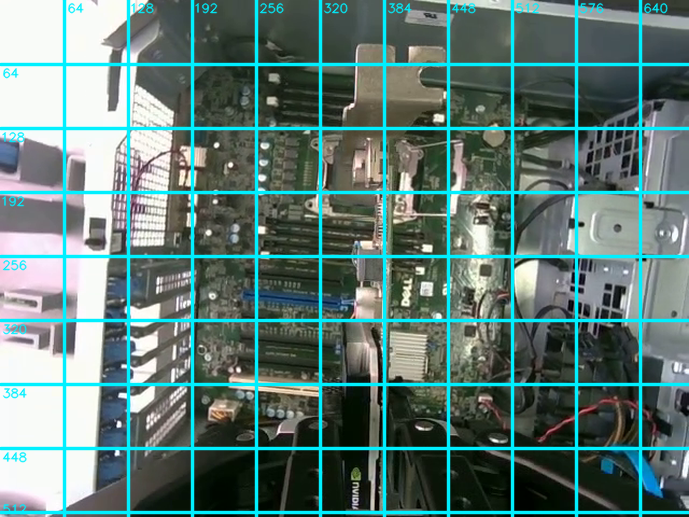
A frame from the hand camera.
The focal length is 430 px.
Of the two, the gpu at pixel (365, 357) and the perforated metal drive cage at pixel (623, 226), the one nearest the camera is the gpu.
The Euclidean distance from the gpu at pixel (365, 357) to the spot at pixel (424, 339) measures 264 mm.
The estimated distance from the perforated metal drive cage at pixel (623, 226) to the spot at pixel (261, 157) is 300 mm.
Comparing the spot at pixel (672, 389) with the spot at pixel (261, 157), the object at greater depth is the spot at pixel (261, 157).
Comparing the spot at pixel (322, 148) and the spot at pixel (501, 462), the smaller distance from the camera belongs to the spot at pixel (501, 462).
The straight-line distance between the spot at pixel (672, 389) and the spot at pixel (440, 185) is 235 mm.
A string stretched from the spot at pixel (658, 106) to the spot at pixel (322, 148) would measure 263 mm.
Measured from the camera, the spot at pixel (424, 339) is 391 mm away.
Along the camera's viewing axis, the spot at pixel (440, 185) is 388 mm out.
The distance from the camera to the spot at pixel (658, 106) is 310 mm.
